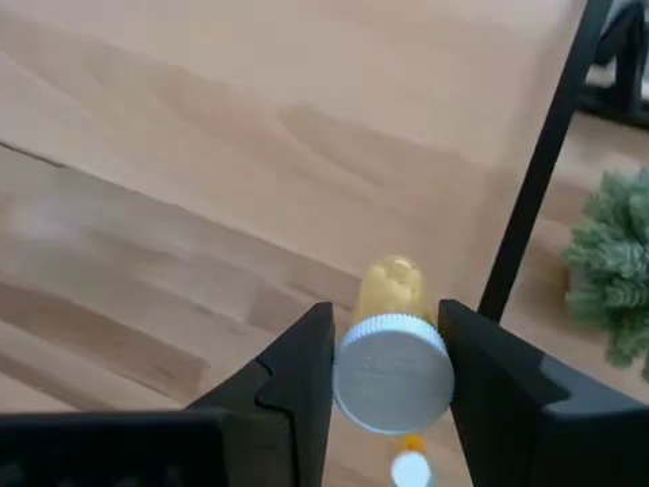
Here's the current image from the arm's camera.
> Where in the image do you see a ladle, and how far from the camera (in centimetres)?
Not visible.
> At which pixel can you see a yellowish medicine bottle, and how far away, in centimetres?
(391,355), 8.8 centimetres
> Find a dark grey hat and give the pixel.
Not in this picture.
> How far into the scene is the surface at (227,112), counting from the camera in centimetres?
25.8 centimetres.
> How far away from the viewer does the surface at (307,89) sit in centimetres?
25.1 centimetres.
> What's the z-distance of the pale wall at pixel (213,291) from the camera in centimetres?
Not in this picture.
